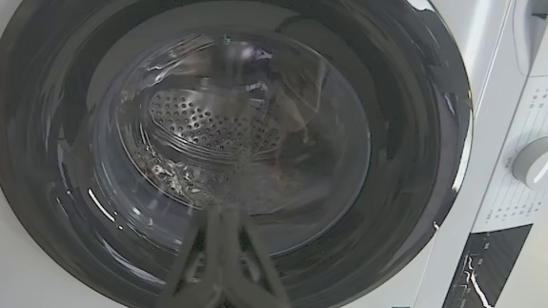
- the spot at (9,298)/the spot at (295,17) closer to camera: the spot at (295,17)
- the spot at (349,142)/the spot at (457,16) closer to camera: the spot at (457,16)
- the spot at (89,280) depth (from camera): 56.0 cm
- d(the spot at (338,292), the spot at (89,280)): 31.0 cm
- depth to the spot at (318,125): 50.0 cm
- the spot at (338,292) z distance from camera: 57.4 cm
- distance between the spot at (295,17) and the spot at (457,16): 14.3 cm
